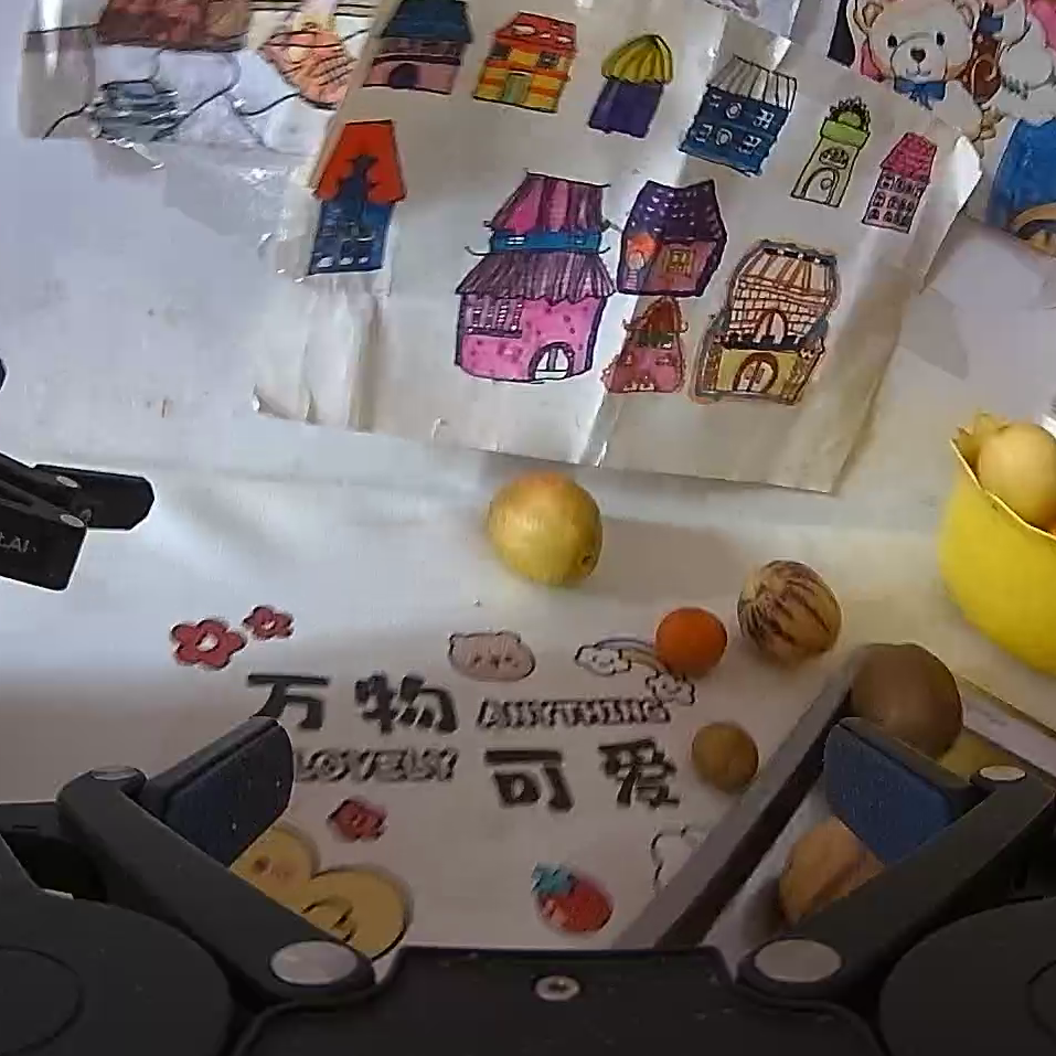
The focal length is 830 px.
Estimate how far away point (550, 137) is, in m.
0.36
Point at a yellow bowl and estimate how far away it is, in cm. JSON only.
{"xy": [1042, 600], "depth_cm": 41.5}
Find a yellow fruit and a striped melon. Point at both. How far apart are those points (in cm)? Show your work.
Yellow fruit: at (545, 525), depth ≈ 38.9 cm
Striped melon: at (790, 610), depth ≈ 38.4 cm
Difference in the image plane ≈ 12.4 cm
Depth difference = 38.9 − 38.4 = 0.5 cm
Distance = √(difference in the image plane² + depth difference²) = √(12.4² + 0.5²) = 12.4 cm
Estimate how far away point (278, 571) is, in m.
0.37
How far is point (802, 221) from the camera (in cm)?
42.2
